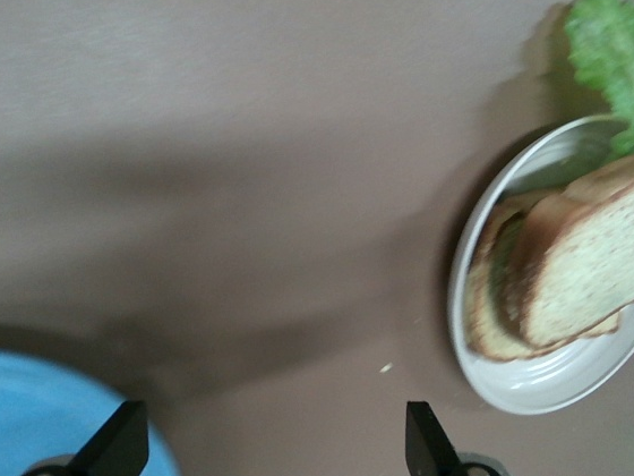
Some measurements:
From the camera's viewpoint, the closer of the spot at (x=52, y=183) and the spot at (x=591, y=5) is the spot at (x=52, y=183).
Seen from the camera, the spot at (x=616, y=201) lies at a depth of 23 cm.
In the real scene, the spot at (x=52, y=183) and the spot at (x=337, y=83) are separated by 14 cm, point to point.
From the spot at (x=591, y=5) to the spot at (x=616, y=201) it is 11 cm.
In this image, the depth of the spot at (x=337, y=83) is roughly 22 cm.
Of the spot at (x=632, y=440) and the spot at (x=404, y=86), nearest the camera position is the spot at (x=404, y=86).
